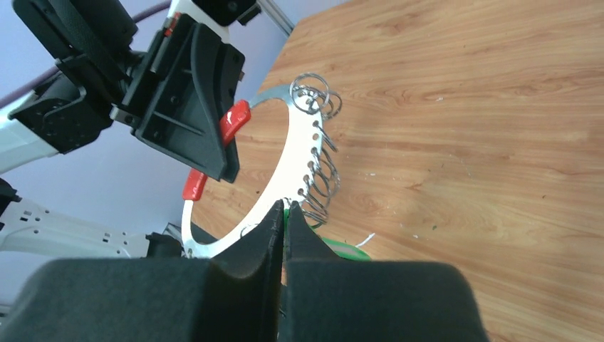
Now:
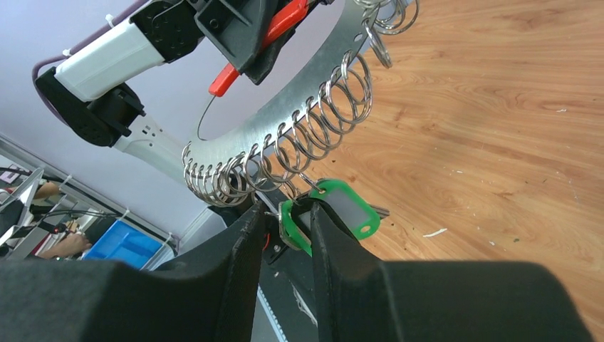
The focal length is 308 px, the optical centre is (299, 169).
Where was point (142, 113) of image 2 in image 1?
[16, 199]
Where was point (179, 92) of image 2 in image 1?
[74, 161]
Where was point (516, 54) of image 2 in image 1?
[393, 56]
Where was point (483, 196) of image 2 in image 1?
[398, 192]
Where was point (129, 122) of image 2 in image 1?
[1, 213]
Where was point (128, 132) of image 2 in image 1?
[1, 226]
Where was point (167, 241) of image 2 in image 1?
hidden
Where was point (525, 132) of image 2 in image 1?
[417, 125]
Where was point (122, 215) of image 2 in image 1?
hidden
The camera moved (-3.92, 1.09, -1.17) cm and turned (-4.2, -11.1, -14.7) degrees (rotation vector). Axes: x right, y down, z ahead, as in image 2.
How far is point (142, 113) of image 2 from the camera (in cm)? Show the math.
Match in image 1: (16, 199)
Lens distortion: small
Corrected for the turn = (16, 199) rotated by (4.2, 11.1, 14.7) degrees = (113, 118)
Parallax in x = 113 - 142 = -29 px
Pixels from centre = 113 - 299 = -186 px
Depth = (focal length × move right - pixels from centre × move ahead) / parallax = (308 × (-3.92) - (-186) × (-1.17)) / (-29) = (-1207.36 - 217.62) / (-29) = -1424.98 / (-29) = 49.1 cm
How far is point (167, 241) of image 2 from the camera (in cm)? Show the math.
Match in image 1: hidden, so can't triangulate
Estimated depth ≈ 88.1 cm
